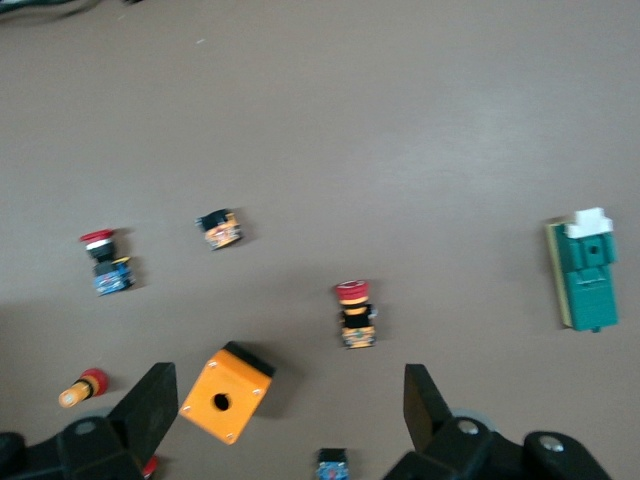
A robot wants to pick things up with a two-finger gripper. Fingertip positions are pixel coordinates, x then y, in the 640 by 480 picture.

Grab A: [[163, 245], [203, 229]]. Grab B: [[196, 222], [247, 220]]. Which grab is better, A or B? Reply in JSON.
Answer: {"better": "B", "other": "misses"}

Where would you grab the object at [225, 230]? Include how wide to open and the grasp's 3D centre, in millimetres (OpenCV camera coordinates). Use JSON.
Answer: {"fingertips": [[203, 236], [244, 219]], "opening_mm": 57, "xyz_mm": [-120, -20, 472]}

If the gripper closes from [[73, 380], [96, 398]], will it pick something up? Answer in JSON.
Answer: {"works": true}

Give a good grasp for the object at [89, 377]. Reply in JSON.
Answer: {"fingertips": [[75, 370], [95, 405]]}

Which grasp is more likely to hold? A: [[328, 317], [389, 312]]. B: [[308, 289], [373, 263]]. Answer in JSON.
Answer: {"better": "A", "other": "slips"}

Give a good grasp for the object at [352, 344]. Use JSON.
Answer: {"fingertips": [[333, 314], [383, 310]]}

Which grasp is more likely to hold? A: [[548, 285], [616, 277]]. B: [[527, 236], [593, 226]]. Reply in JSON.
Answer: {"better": "A", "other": "off_balance"}

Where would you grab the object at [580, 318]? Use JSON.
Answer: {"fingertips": [[540, 254], [617, 270]]}

